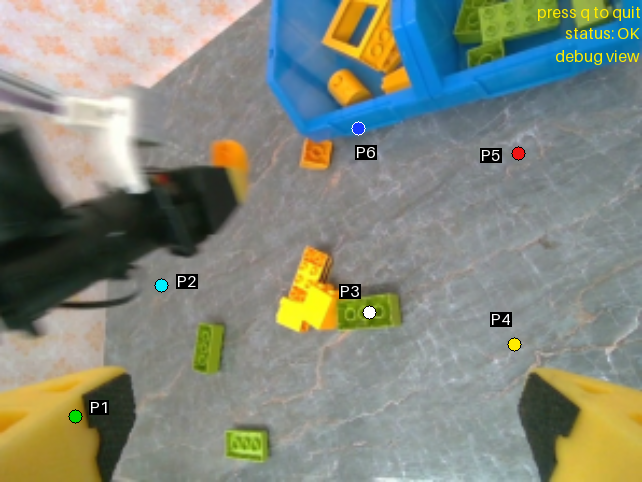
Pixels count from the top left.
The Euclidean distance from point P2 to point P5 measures 55.6 cm.
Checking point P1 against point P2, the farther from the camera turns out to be point P2.
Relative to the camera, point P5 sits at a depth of 35.4 cm.
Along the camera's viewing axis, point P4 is 33.1 cm out.
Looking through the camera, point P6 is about 42.7 cm away.
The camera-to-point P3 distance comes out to 39.2 cm.
